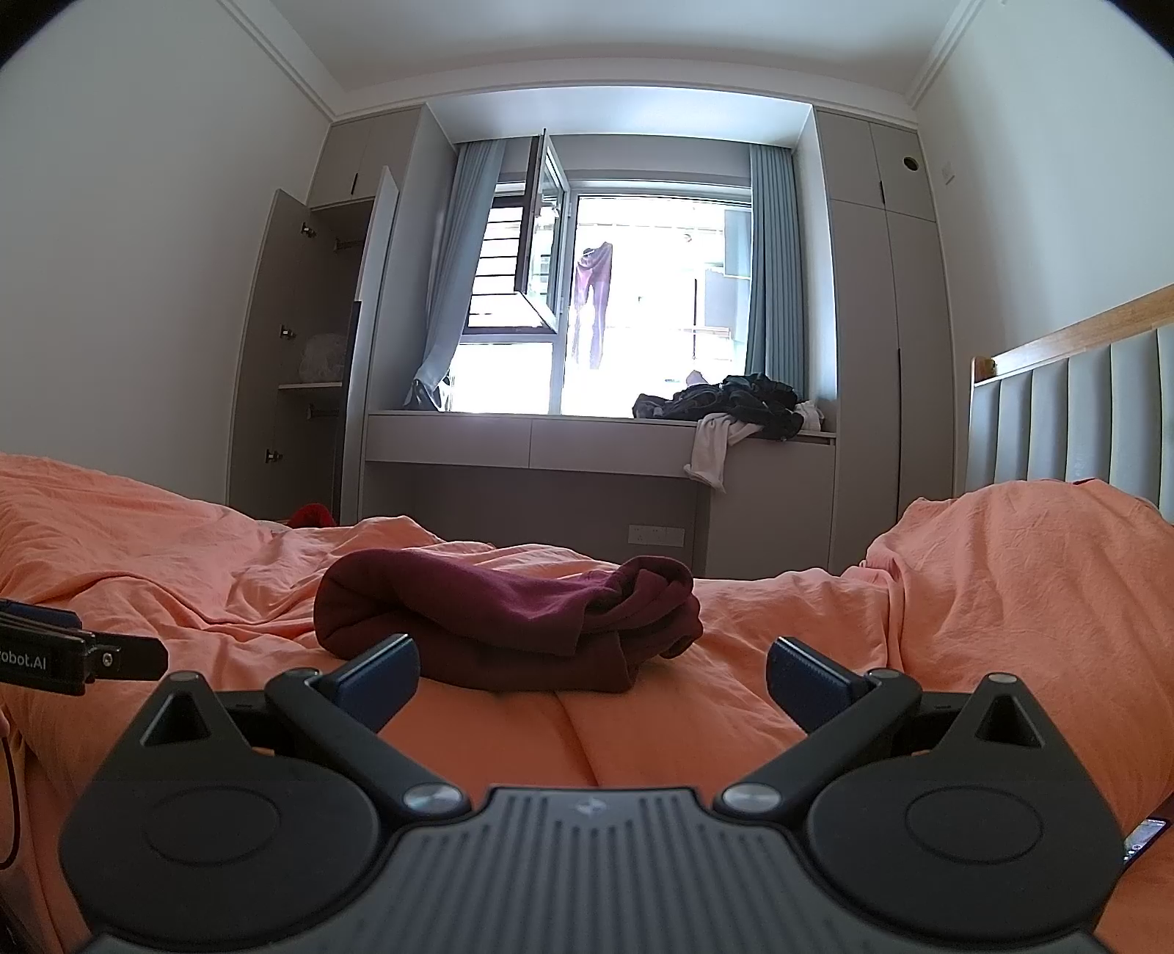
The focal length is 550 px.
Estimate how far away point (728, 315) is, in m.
2.689
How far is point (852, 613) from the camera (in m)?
0.470
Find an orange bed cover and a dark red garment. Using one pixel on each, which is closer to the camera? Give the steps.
Orange bed cover: pixel (1045, 581), depth: about 40.1 cm
Dark red garment: pixel (499, 630), depth: about 28.2 cm
Depths: 28.2 < 40.1
Answer: dark red garment
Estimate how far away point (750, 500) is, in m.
1.876
